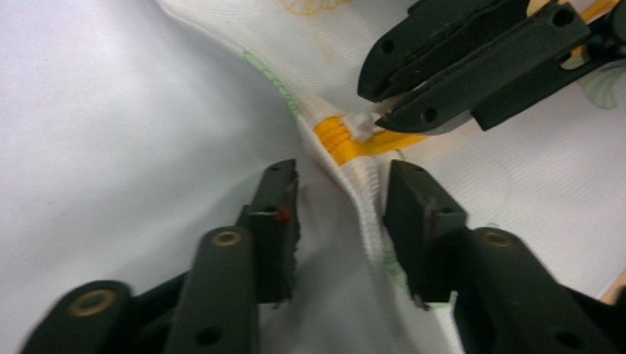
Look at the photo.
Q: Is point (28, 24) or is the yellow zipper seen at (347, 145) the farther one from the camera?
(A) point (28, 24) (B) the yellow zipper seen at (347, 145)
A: A
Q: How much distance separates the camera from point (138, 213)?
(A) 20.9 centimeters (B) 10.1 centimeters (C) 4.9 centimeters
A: B
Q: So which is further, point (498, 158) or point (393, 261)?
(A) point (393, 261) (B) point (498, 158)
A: B
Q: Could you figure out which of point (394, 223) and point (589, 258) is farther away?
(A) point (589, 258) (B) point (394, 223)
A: A
